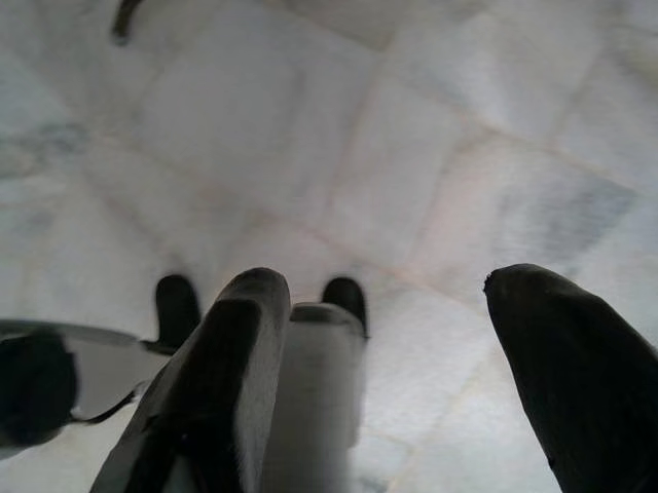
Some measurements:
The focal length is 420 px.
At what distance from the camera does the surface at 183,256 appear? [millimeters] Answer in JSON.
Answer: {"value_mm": 670}
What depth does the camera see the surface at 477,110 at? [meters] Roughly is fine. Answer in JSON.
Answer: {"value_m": 0.62}
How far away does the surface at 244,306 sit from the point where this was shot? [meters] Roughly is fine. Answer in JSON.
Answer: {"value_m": 0.07}
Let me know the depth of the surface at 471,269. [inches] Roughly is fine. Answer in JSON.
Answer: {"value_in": 24}
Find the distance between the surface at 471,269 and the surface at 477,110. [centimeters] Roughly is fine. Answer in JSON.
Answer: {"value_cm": 24}
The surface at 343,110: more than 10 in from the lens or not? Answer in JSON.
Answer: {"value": true}
